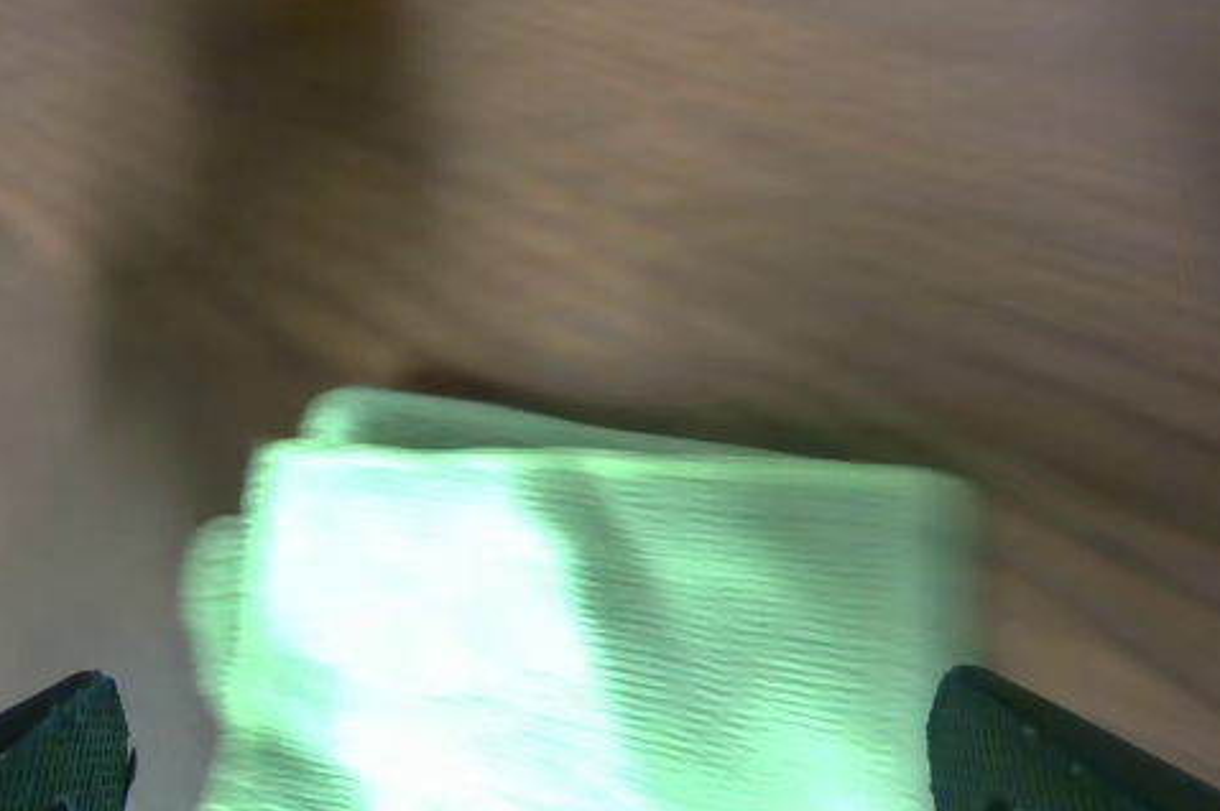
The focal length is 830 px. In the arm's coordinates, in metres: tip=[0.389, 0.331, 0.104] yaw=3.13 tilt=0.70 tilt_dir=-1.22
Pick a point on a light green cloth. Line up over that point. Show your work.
Light green cloth: pixel (578, 641)
Going straight down, the gripper lands at: (617, 688)
Gap right in the picture ≈ -0.007 m
Gap up in the picture ≈ 0.009 m
Picture right, in the arm's axes = (cos(yaw), sin(yaw)) = (cos(3.13), sin(3.13)) = (-1.000, 0.012)
Picture up, in the arm's axes = (-sin(yaw), cos(yaw)) = (-0.012, -1.000)
Move = gap right * picture right + gap up * picture up = -0.007 * (-1.000, 0.012) + 0.009 * (-0.012, -1.000) = (0.007, -0.009) m
Goal = tip + move = (0.389, 0.331) + (0.007, -0.009) = (0.396, 0.322) m
Distance to move = sqrt(0.007^2 + (-0.009)^2) = 0.011 m
Lined up to begin with (within 0.02 m)? 0.011 < 0.02, so yes
